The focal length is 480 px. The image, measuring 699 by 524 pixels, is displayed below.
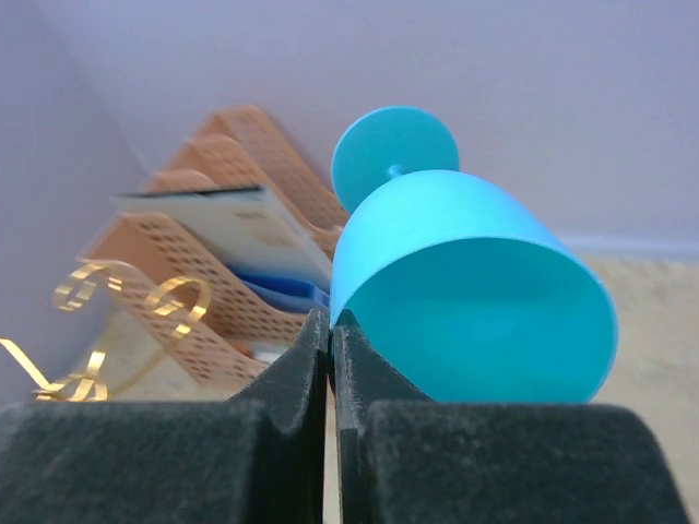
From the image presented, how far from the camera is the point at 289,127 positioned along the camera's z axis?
2.434 feet

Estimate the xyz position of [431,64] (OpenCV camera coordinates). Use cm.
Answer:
(10.1, -24.2, 58.8)

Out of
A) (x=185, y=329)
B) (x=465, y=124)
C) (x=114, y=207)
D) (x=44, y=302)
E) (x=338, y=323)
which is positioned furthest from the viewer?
(x=114, y=207)

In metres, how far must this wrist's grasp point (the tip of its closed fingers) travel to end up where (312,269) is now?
0.413

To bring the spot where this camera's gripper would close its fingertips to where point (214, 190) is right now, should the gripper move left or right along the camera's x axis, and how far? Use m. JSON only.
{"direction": "left", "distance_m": 0.136}

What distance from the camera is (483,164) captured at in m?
0.664

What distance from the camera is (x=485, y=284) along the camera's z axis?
0.174 meters

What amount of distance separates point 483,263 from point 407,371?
1.89 inches

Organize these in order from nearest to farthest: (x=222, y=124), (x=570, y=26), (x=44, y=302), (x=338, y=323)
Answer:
(x=338, y=323), (x=570, y=26), (x=222, y=124), (x=44, y=302)

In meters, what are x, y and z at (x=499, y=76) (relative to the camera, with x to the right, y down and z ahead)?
(0.178, -0.220, 0.570)

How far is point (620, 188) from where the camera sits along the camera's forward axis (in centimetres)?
61.7

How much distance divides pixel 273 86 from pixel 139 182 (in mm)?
431

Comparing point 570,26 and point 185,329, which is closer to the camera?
point 570,26

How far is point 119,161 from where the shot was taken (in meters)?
0.924

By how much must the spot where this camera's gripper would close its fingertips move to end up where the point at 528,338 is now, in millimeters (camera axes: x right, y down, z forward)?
(67, 9, 15)

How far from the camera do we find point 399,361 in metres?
0.175

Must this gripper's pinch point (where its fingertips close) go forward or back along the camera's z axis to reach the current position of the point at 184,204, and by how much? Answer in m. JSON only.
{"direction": "forward", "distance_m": 0.372}

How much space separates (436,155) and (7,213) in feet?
2.545

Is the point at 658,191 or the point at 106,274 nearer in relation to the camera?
the point at 106,274

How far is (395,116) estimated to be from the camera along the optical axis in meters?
0.260

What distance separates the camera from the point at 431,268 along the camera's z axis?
0.182 m

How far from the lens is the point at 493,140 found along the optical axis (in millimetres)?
632

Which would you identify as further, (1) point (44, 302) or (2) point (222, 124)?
(1) point (44, 302)

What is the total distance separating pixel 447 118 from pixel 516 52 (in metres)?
0.117

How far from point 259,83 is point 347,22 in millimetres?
178

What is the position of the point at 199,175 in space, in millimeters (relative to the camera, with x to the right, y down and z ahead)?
(-195, -112, 610)

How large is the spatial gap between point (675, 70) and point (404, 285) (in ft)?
1.626
